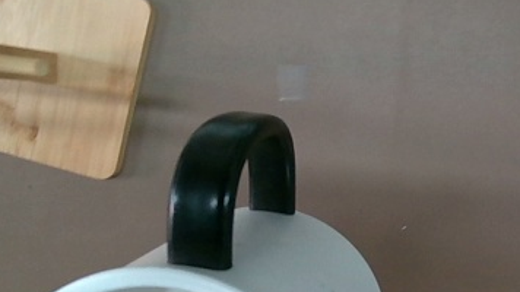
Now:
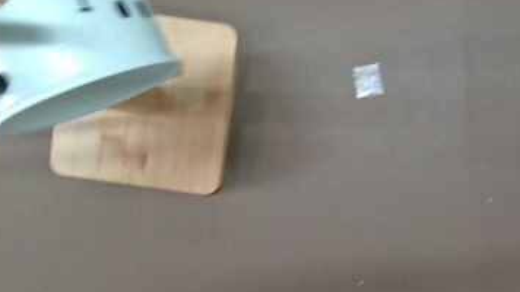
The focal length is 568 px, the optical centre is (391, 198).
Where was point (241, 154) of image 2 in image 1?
[144, 141]
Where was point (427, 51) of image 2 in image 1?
[360, 60]
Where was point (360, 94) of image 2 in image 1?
[281, 95]
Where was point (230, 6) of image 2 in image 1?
out of view
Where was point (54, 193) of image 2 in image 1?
out of view
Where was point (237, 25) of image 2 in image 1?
out of view
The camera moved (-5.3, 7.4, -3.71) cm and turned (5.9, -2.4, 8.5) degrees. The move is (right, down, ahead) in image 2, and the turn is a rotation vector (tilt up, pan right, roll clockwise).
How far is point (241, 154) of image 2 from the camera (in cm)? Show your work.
Same point in image 1: (144, 141)
Lens distortion: small
With the camera's turn undone = (144, 141) rotated by (-5.9, 2.4, -8.5) degrees = (171, 235)
Parallax in y = 235 − 154 = 81 px
Pixels from centre = 235 − 198 = 37 px
Depth = (focal length × move down − pixels from centre × move ahead) ÷ parallax = (568 × 7.4 − 37 × (-3.71)) ÷ 81 = (4203.2 − (-137.27)) ÷ 81 = 4340.47 ÷ 81 = 53.6 cm
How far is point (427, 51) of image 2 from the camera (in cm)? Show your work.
Same point in image 1: (360, 60)
Lens distortion: small
With the camera's turn undone = (360, 60) rotated by (-5.9, 2.4, -8.5) degrees = (369, 125)
Parallax in y = 125 − 51 = 74 px
Pixels from centre = 125 − 198 = -73 px
Depth = (focal length × move down − pixels from centre × move ahead) ÷ parallax = (568 × 7.4 − (-73) × (-3.71)) ÷ 74 = (4203.2 − 270.83) ÷ 74 = 3932.37 ÷ 74 = 53.1 cm
